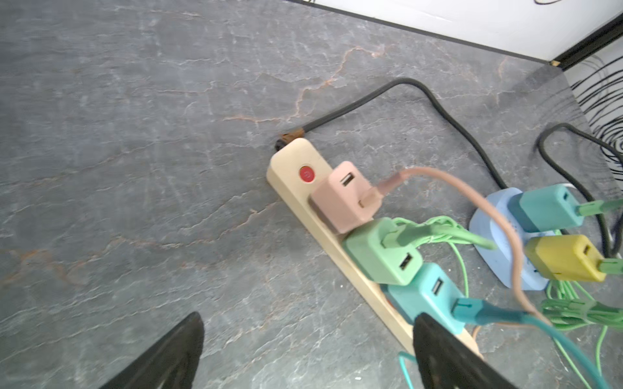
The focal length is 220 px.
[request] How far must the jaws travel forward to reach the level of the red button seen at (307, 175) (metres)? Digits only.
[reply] 0.122
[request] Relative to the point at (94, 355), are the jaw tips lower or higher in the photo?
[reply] higher
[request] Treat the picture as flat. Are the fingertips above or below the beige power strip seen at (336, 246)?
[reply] below
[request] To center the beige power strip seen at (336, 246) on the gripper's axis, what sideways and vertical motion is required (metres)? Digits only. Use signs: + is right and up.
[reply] (+0.024, -0.032)
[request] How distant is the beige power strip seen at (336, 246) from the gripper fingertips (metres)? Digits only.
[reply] 0.095
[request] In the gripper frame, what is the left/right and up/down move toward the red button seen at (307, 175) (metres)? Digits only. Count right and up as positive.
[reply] (-0.001, +0.015)
